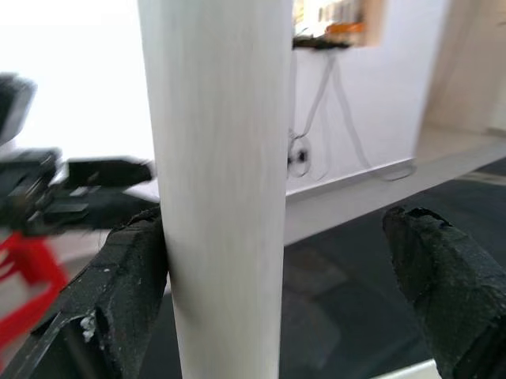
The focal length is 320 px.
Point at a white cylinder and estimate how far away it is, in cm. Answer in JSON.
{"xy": [217, 54], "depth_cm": 6.2}
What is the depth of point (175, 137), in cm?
7.1
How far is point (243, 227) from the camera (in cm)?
7.6
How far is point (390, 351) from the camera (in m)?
0.216
